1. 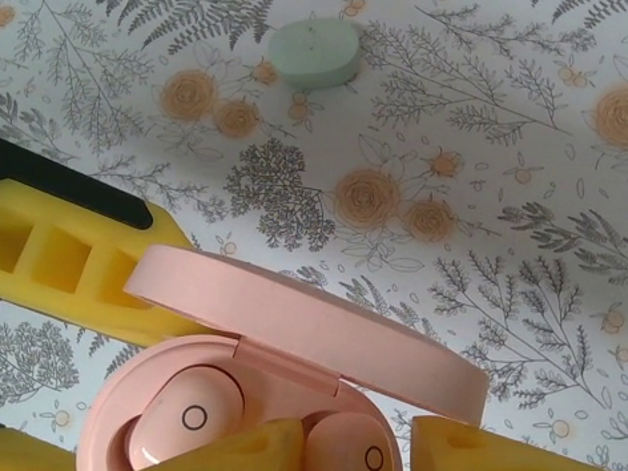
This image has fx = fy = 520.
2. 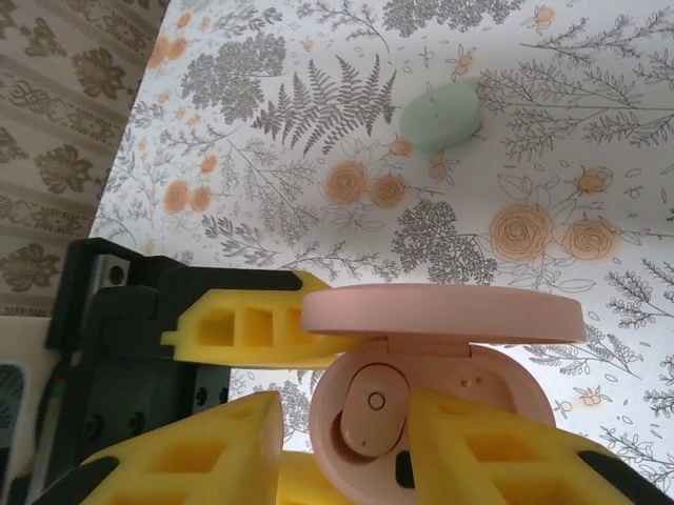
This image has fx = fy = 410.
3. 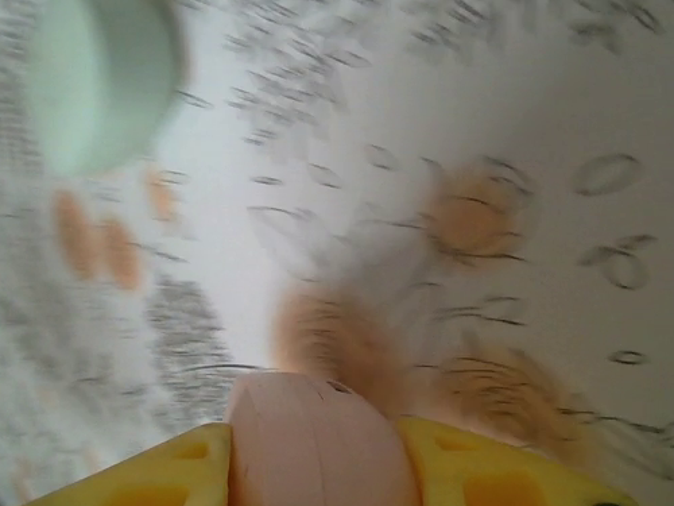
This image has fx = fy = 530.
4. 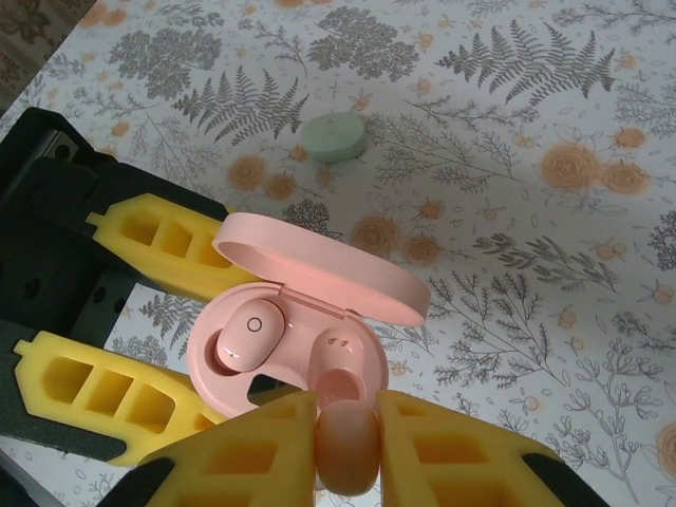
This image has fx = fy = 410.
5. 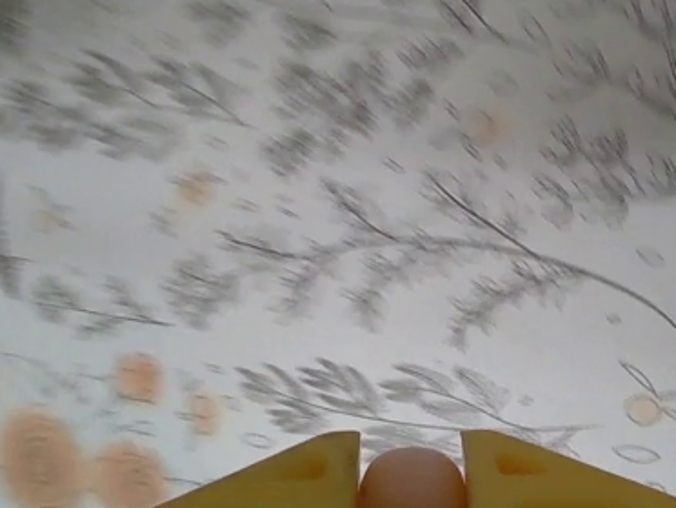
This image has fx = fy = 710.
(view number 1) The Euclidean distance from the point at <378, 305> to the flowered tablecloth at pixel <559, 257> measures 11.1 cm.
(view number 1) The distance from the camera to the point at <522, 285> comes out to 29.7 cm.
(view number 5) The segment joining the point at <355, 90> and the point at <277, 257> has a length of 5.8 cm.
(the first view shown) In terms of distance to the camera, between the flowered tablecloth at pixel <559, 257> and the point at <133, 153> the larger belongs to the point at <133, 153>.
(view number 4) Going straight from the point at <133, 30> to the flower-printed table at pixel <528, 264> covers 54.2 cm.
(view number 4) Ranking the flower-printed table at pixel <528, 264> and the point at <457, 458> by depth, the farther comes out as the flower-printed table at pixel <528, 264>.
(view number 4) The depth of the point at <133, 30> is 51.9 cm.
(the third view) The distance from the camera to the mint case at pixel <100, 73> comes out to 11.9 cm.
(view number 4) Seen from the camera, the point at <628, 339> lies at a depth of 29.2 cm.
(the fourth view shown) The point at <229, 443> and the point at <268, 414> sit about 1.0 cm from each other.
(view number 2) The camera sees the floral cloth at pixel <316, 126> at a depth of 38.4 cm.
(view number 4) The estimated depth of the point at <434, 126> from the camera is 38.3 cm.
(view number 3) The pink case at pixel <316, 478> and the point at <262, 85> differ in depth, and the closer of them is the pink case at pixel <316, 478>.
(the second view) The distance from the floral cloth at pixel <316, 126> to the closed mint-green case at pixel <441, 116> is 13.2 cm.
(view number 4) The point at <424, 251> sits 34.4 cm from the camera.
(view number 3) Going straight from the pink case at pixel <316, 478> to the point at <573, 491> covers 3.3 cm.
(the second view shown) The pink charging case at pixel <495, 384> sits 10.1 cm from the camera.
